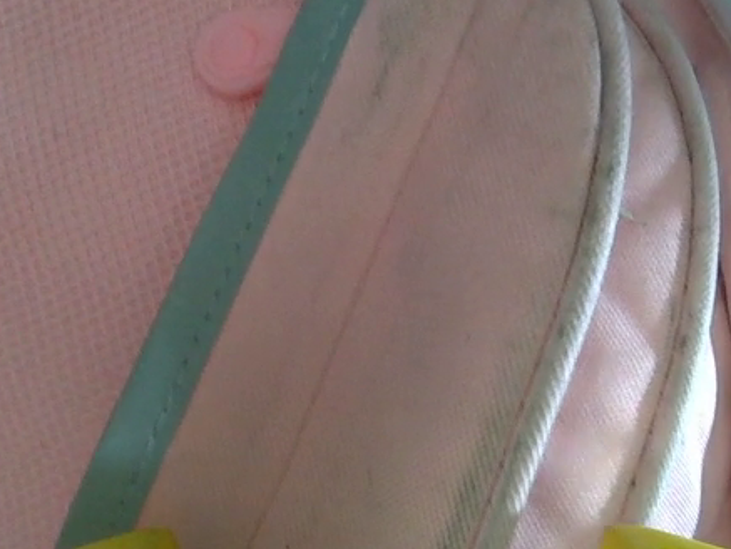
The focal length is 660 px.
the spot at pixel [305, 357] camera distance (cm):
11.2
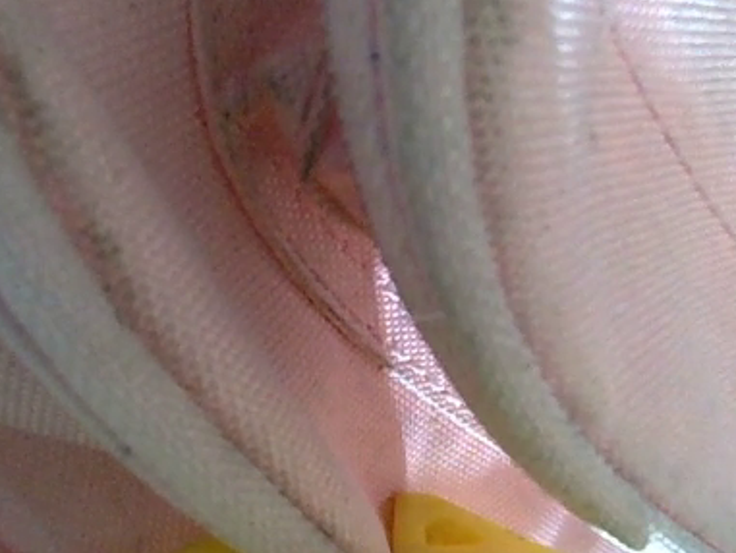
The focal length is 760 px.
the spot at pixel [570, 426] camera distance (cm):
7.9
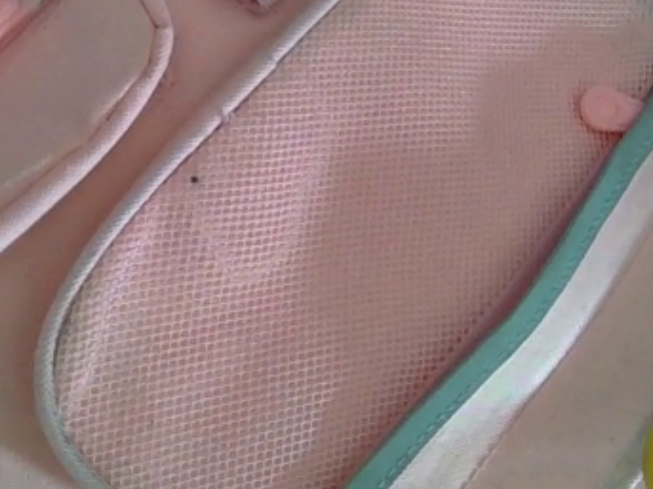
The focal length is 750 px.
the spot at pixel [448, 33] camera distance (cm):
21.3
